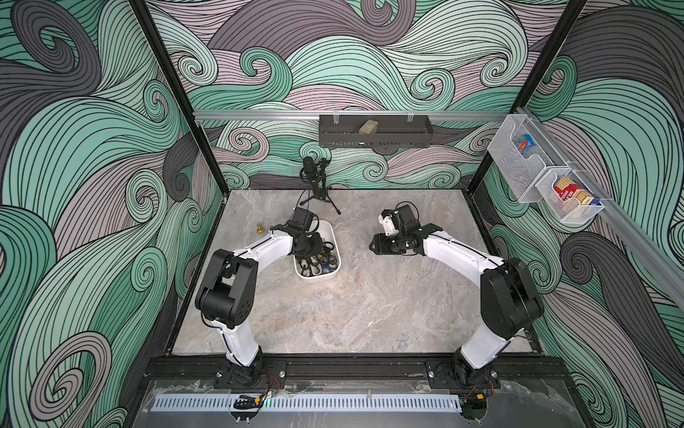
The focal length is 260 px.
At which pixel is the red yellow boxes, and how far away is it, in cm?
(566, 188), 67.6 cm
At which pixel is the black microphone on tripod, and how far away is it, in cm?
(314, 170), 98.2 cm
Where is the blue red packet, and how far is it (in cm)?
(527, 142), 85.0 cm
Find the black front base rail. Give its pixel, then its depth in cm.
(357, 370), 77.2 cm
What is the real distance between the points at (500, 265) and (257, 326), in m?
0.719
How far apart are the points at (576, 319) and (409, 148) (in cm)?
78.6
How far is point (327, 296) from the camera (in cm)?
90.2
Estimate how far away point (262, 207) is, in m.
1.180
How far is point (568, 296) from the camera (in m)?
0.763
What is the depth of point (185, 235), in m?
0.961
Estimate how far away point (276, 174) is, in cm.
123.0
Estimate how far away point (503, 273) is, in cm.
50.7
